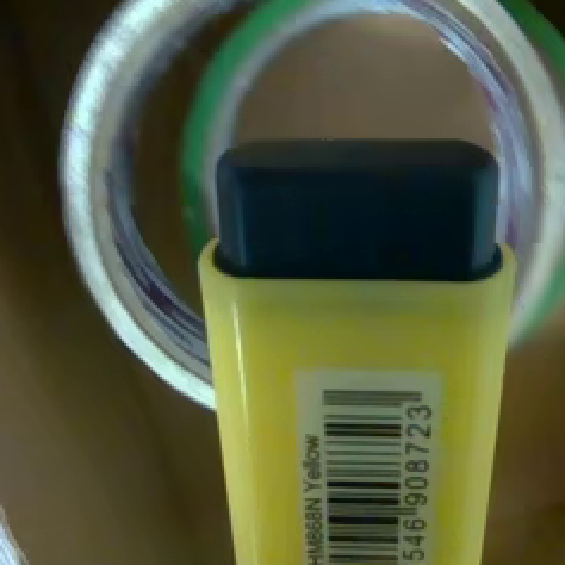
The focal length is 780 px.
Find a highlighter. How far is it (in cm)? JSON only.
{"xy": [358, 272], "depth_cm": 6.2}
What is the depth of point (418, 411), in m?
0.067
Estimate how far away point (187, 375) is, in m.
0.164
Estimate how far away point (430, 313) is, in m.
0.063
